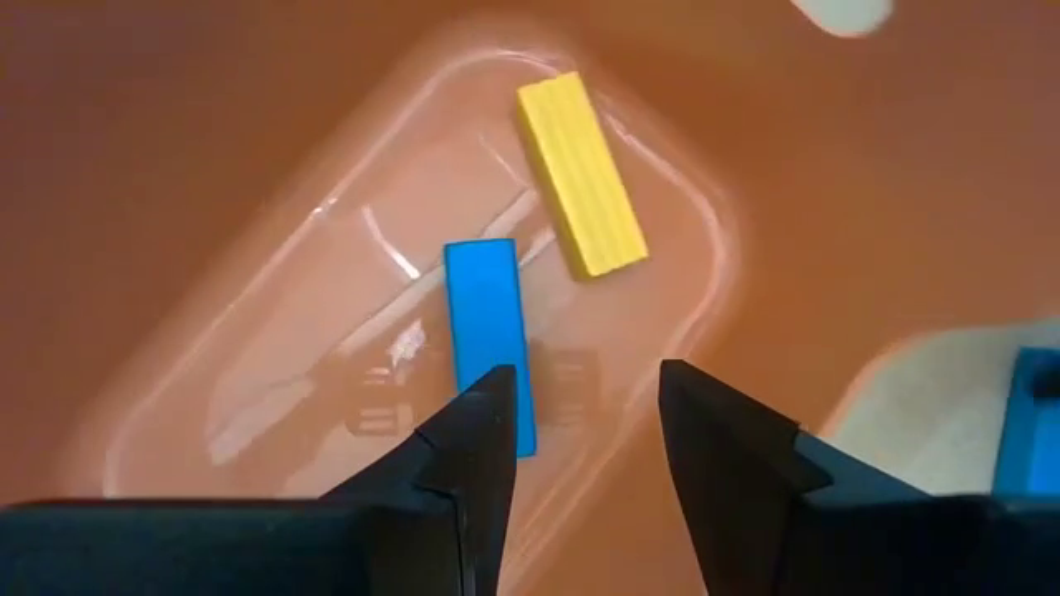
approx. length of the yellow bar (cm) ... 7
